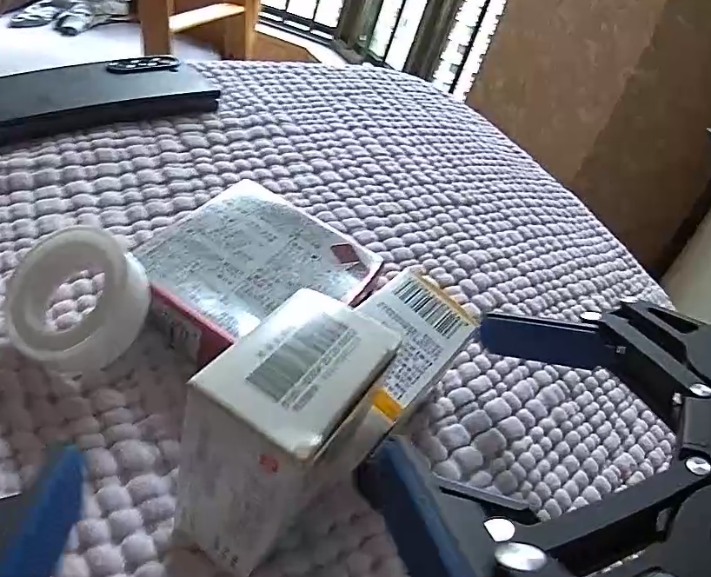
closer to camera (the spot at (69, 479) vs the spot at (627, 56)) = spot at (69, 479)
proximity winner the spot at (38, 570) vs the spot at (2, 234) = spot at (38, 570)
the spot at (588, 451) z distance from camera (centimetres) = 22.1
camera range to the spot at (305, 81) (centimetres) = 39.9
